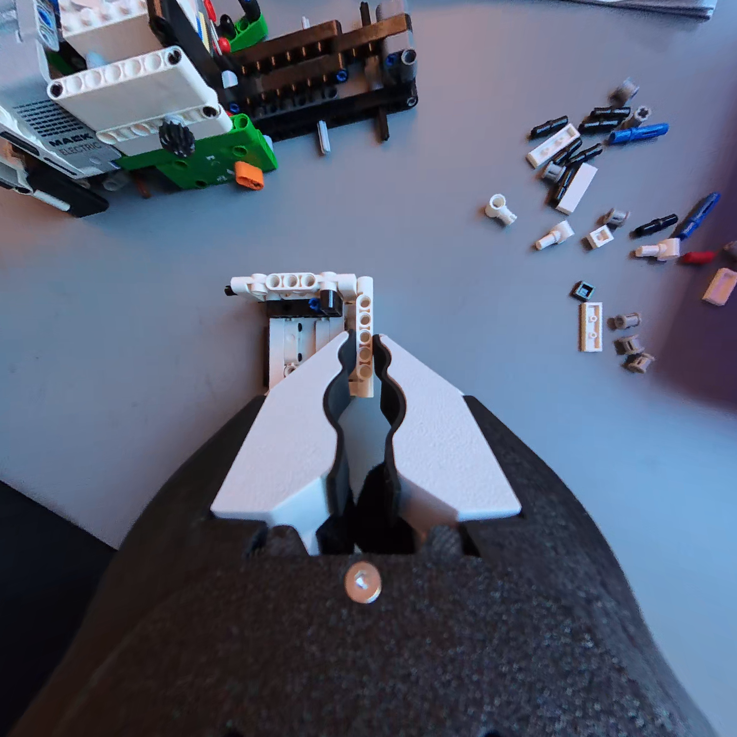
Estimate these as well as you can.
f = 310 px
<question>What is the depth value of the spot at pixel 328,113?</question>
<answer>about 161 mm</answer>
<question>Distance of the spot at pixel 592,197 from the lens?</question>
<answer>about 154 mm</answer>
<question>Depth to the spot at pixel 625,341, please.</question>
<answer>about 147 mm</answer>
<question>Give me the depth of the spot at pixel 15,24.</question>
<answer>about 117 mm</answer>
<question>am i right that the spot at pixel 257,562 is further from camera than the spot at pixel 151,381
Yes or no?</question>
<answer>no</answer>
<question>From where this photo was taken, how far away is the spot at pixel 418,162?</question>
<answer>about 164 mm</answer>
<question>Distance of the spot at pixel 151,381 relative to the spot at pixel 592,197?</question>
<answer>about 256 mm</answer>
